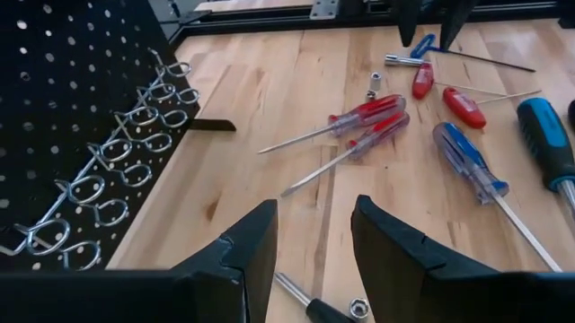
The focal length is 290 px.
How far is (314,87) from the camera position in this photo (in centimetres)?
46.5

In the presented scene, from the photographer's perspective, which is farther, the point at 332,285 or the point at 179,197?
the point at 179,197

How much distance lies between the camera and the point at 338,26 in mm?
578

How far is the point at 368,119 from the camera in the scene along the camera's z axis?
1.231ft

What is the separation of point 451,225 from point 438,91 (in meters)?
0.220

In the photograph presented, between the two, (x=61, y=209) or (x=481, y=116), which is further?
(x=481, y=116)

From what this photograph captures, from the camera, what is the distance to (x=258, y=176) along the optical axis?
36.3 centimetres

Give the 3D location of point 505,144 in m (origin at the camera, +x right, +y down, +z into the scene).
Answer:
(0.256, -0.024, 0.342)

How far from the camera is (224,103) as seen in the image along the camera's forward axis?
47.0cm

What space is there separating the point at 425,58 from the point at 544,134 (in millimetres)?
225

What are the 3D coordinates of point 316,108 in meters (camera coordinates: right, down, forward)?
(0.040, -0.083, 0.431)

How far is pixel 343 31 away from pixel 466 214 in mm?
423

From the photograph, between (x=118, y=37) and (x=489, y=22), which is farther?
(x=489, y=22)

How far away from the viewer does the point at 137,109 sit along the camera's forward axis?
0.987ft

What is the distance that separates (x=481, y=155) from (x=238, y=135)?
0.979 ft

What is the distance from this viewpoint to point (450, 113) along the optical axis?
1.272ft

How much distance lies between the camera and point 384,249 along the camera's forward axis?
77 mm

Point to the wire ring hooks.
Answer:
(158,143)
